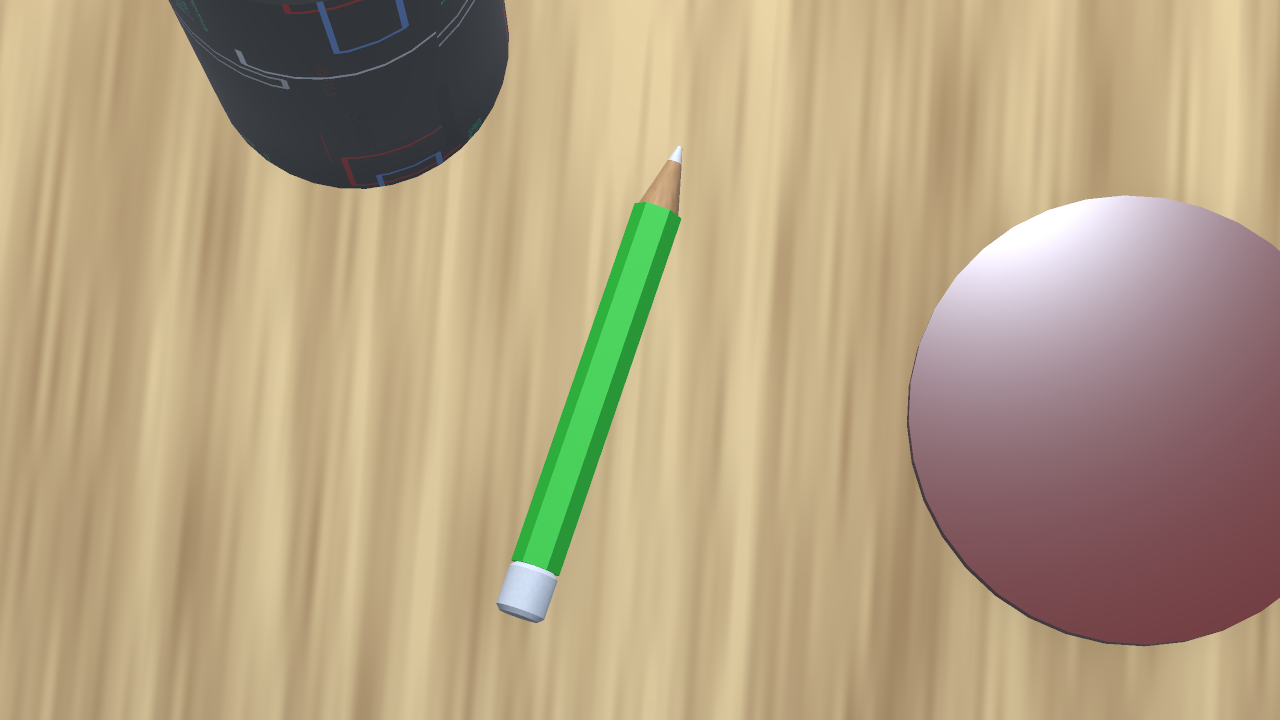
Tell me the distance from the viewpoint to the pencil at (593,398).
A) 798 millimeters B) 569 millimeters
B)
What is the depth value of the coaster at (1109,420)?
A) 1157 millimeters B) 574 millimeters C) 815 millimeters
B)
what depth is the surface at (1243,642) at
A) 263 millimeters B) 570 millimeters
B)
Guess how far the surface at (1100,535) is from the lens.
A) 821 millimeters B) 395 millimeters C) 570 millimeters
C)
Estimate the distance that separates the coaster at (1109,420) and the pencil at (593,398).
A) 21 millimeters B) 102 millimeters C) 47 millimeters D) 10 millimeters
B)
